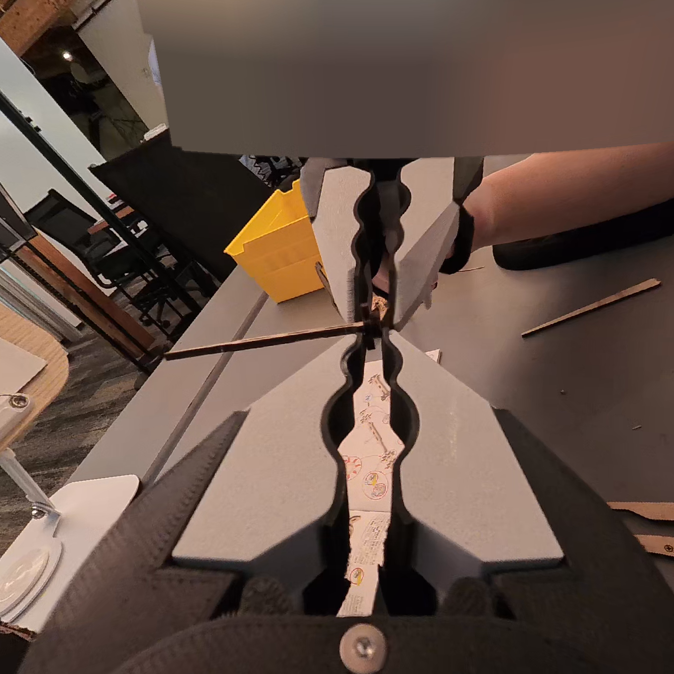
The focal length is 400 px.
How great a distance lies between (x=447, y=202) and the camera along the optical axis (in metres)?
0.17

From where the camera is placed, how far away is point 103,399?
2.81 meters

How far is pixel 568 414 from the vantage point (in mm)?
241

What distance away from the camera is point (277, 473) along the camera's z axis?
0.259ft

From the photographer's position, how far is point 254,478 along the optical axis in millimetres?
78

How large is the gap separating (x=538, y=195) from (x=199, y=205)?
946 mm

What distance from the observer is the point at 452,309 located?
1.279ft

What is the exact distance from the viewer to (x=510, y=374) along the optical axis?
0.29 m

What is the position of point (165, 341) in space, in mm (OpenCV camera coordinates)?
(-1236, 47, 3082)

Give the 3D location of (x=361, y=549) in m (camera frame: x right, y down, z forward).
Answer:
(0.015, 0.127, 0.229)

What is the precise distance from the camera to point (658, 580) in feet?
0.18

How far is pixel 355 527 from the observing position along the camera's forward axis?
0.25m

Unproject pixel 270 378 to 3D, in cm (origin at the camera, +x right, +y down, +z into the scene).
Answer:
(-7.4, 4.8, 46.6)

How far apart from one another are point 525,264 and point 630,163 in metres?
0.11
